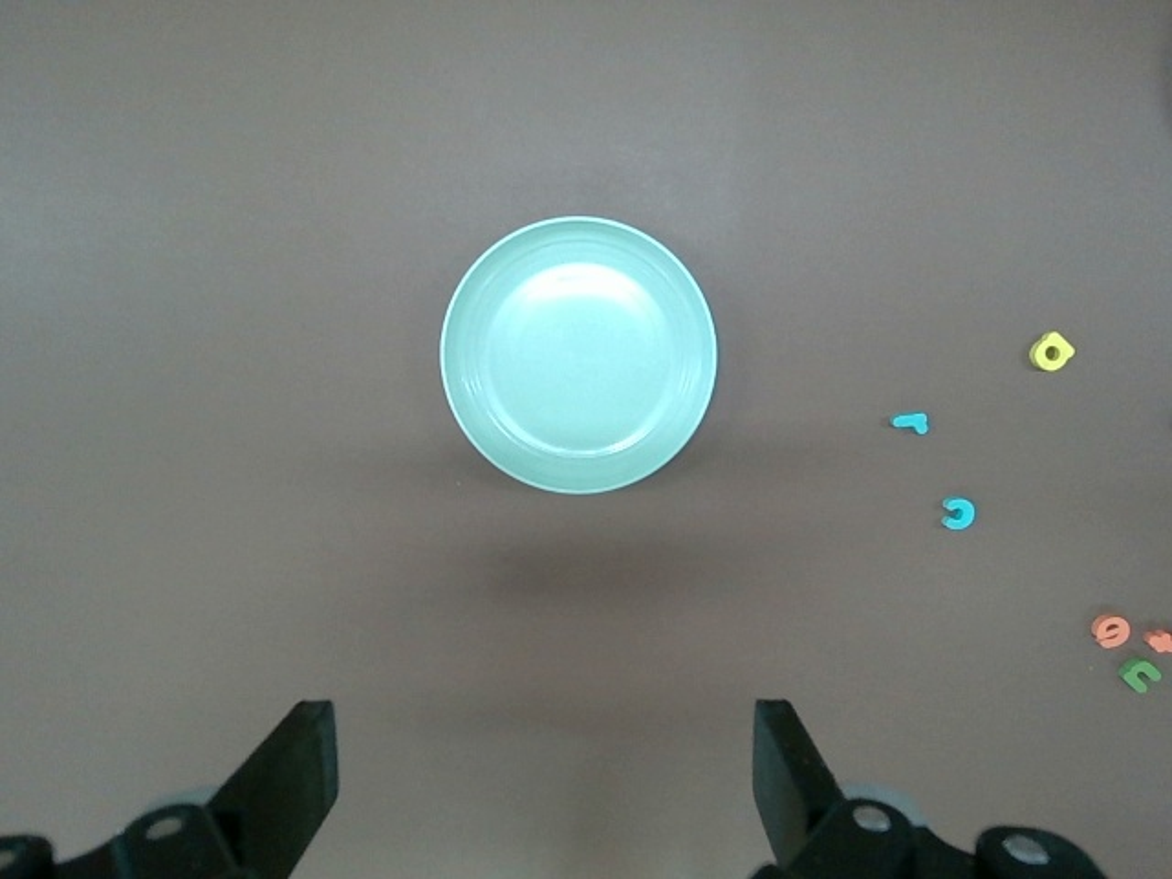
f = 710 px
Can you estimate how wide the plate actually is?
(1) 12.2 cm
(2) 7.6 cm
(3) 4.7 cm
(4) 19.7 cm

(4) 19.7 cm

Report the depth value at the plate.
(1) 31.3 cm
(2) 18.8 cm
(3) 52.3 cm

(3) 52.3 cm

